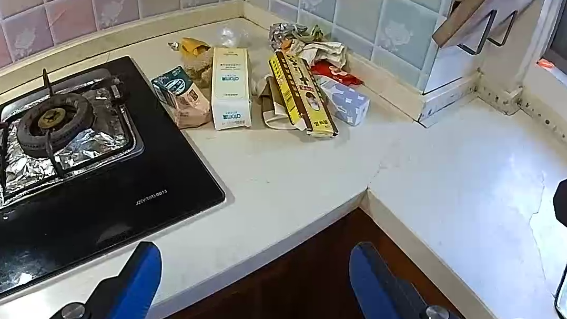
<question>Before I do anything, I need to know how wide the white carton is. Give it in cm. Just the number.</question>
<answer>5.2</answer>
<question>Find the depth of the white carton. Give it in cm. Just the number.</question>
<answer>44.2</answer>
